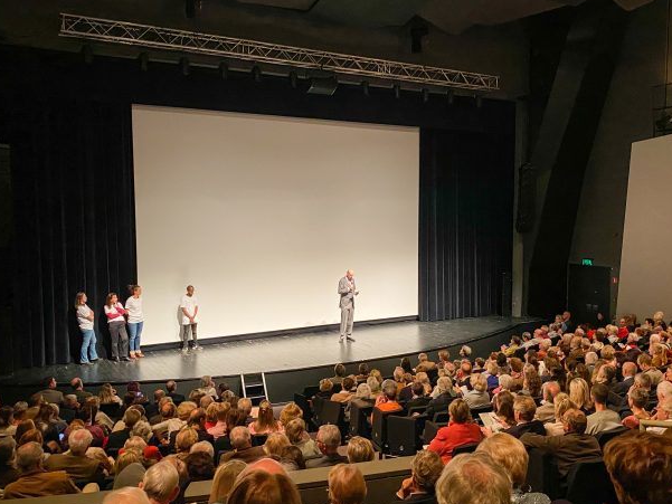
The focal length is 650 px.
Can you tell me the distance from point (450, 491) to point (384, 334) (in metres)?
11.1

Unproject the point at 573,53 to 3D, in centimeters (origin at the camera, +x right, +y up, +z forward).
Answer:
(484, 406, 1323)

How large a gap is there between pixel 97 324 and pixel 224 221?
9.07 feet

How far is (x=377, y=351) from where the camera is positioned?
1116cm

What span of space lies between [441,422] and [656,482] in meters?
3.89

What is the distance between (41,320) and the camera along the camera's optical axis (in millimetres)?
10327

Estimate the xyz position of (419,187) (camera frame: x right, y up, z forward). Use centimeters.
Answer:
(182, 140, 1409)

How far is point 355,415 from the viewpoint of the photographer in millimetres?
6641

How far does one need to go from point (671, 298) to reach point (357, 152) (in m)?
6.61

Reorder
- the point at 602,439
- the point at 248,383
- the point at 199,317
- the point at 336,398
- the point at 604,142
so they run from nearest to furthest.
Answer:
1. the point at 602,439
2. the point at 336,398
3. the point at 248,383
4. the point at 199,317
5. the point at 604,142

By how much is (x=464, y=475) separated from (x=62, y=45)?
9.89 m

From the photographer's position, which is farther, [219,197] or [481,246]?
[481,246]

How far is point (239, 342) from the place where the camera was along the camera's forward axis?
12.0 metres

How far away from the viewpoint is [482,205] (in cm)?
1495

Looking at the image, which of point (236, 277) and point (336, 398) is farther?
point (236, 277)

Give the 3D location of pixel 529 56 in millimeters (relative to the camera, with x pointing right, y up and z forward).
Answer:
(4256, 4300, 14287)

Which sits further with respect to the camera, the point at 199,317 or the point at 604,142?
the point at 604,142

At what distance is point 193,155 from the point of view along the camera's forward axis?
11538mm

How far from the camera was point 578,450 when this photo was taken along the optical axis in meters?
3.62

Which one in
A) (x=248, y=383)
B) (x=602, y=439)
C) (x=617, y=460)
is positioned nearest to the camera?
(x=617, y=460)

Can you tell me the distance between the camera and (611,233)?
13717 millimetres

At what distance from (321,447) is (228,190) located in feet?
26.5

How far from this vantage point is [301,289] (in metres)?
12.7
